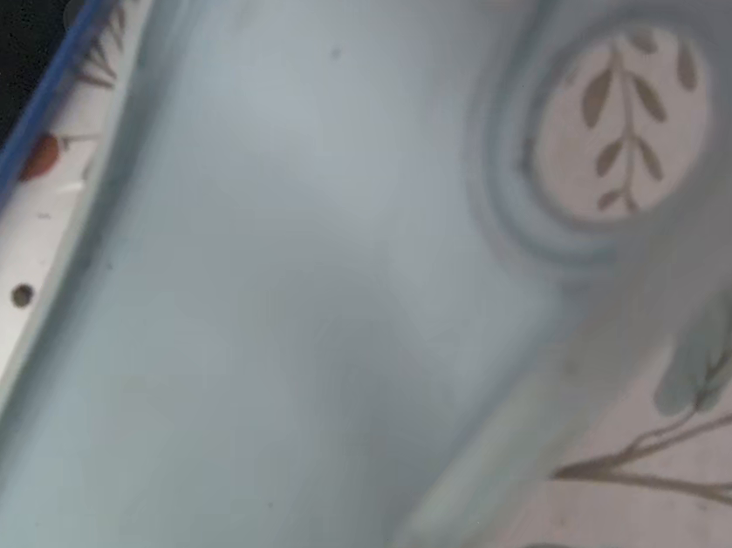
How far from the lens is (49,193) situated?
3.37 inches

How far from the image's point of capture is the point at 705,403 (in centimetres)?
10.5

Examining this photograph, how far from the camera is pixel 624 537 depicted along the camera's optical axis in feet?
0.344

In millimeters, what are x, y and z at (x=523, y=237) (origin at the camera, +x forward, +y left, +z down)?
(97, -24, -5)

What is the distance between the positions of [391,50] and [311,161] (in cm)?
1.9

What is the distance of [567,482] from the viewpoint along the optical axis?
0.102 m

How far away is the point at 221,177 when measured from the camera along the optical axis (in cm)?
9.0

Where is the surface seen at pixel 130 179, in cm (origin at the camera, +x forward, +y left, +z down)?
(8.8, 3.7, -1.4)

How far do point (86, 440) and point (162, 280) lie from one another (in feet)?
0.093

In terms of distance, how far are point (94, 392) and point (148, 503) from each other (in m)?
0.020

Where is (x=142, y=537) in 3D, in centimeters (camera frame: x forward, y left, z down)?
(9.2, 3.8, 4.2)

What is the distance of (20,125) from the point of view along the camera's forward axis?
0.084 metres

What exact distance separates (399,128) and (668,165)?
0.042 m

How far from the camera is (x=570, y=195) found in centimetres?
9.8

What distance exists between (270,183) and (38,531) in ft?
0.220

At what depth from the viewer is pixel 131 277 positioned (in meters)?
0.089

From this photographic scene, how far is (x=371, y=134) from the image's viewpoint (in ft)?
0.303

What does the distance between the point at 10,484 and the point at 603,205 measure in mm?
105
